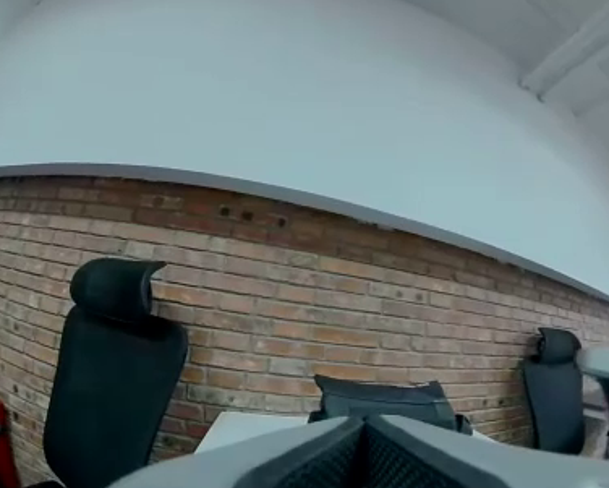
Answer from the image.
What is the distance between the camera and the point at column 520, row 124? 100.7 cm
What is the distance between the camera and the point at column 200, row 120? 77.9 cm
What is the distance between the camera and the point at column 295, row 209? 87.2 cm
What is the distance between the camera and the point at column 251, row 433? 54.3 cm
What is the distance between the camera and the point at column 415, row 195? 77.0 cm
